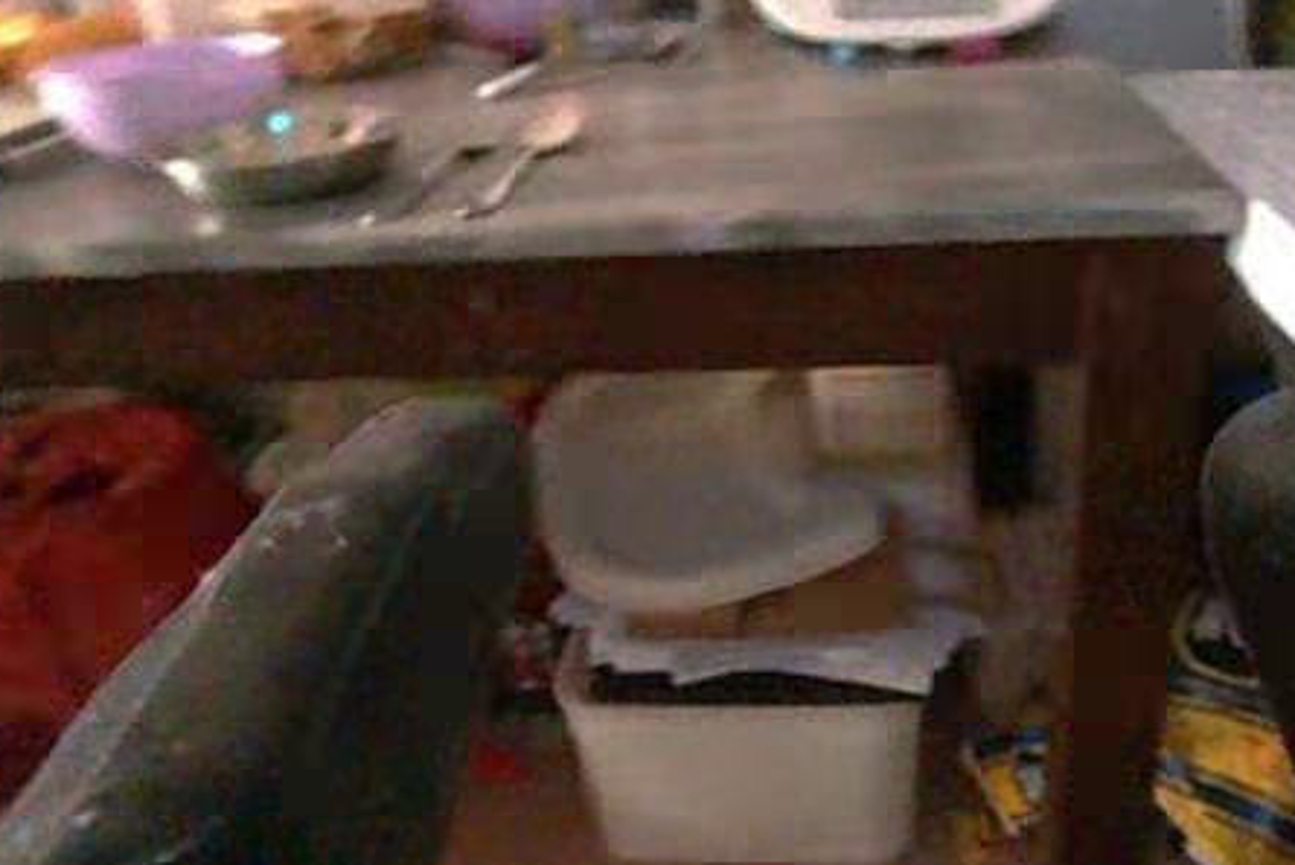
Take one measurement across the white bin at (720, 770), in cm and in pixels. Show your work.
Physical size ≈ 31.2 cm
Opposite edges: (573, 740), (916, 811)
Apparent size = √((916 - 573)² + (811 - 740)²) = 350 px
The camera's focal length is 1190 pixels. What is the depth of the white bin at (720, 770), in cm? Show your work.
Distance = focal length × physical size / apparent size = 1190 × 31.2 / 350 = 106.1 cm
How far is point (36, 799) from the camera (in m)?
0.059
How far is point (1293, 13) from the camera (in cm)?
99.6
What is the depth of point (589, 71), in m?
0.931
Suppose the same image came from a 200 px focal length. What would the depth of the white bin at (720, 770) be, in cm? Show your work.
Distance = focal length × physical size / apparent size = 200 × 31.2 / 350 = 17.8 cm
